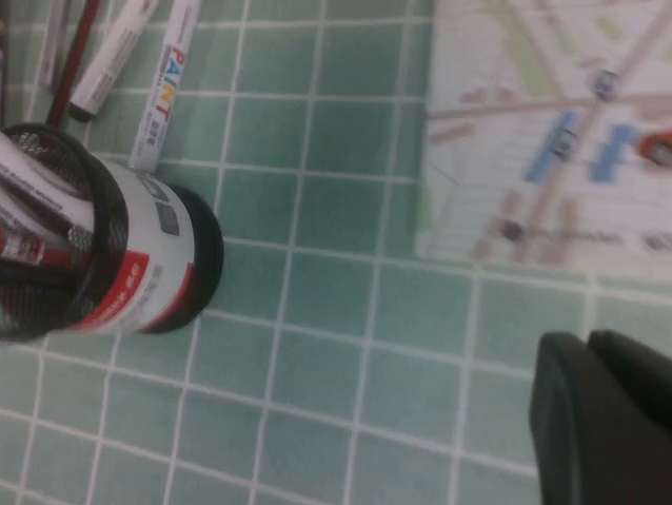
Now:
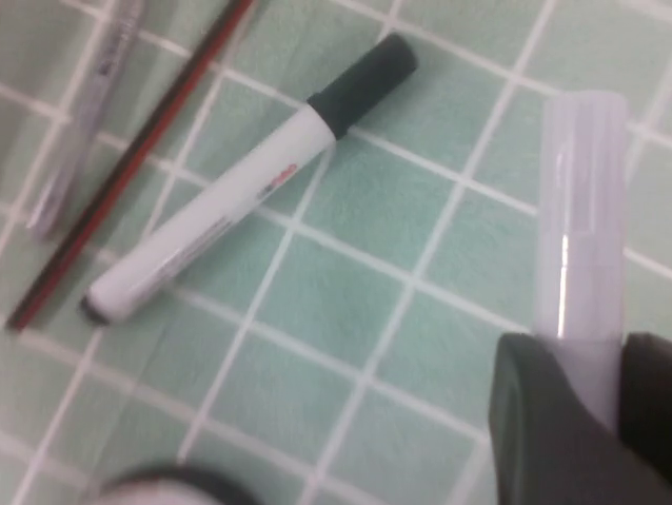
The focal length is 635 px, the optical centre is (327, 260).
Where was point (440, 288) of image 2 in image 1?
[265, 25]
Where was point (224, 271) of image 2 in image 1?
[144, 70]
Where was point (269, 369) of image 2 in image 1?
[182, 117]
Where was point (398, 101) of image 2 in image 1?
out of view
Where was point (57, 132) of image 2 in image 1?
[44, 32]
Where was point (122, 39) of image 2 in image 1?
out of view
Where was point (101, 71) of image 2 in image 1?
out of view
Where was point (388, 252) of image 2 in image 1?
[229, 18]
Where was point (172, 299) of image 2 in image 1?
[120, 98]
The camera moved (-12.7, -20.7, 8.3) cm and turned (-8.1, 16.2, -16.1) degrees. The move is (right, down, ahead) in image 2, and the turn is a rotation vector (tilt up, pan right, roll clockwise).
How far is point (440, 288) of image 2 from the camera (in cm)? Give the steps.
Same point in image 1: (265, 25)
Lens distortion: small
Corrected for the turn = (265, 25) rotated by (8.1, -16.2, 16.1) degrees = (157, -136)
Parallax in y = -136 − 288 = -424 px
Pixels from centre = -136 − 260 = -396 px
Depth = (focal length × move down − pixels from centre × move ahead) ÷ parallax = (635 × (-20.7) − (-396) × 8.3) ÷ (-424) = (-13144.5 − (-3286.8)) ÷ (-424) = -9857.7 ÷ (-424) = 23.2 cm
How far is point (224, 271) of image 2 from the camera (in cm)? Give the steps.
Same point in image 1: (144, 70)
Lens distortion: small
Corrected for the turn = (144, 70) rotated by (8.1, -16.2, 16.1) degrees = (-2, -145)
Parallax in y = -145 − 271 = -416 px
Pixels from centre = -145 − 260 = -405 px
Depth = (focal length × move down − pixels from centre × move ahead) ÷ parallax = (635 × (-20.7) − (-405) × 8.3) ÷ (-416) = (-13144.5 − (-3361.5)) ÷ (-416) = -9783 ÷ (-416) = 23.5 cm
